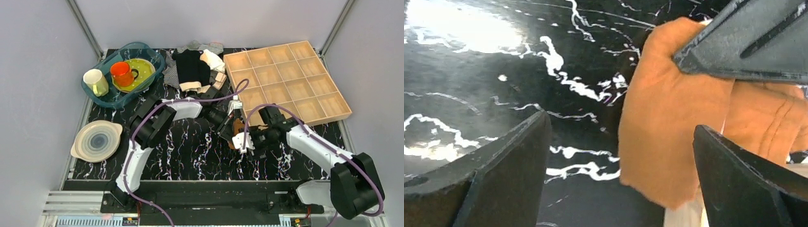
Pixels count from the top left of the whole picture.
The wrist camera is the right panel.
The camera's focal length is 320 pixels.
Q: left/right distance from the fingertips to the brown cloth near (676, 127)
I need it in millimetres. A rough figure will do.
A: right: 30 mm
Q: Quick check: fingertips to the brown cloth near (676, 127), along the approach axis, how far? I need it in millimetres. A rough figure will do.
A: 9 mm
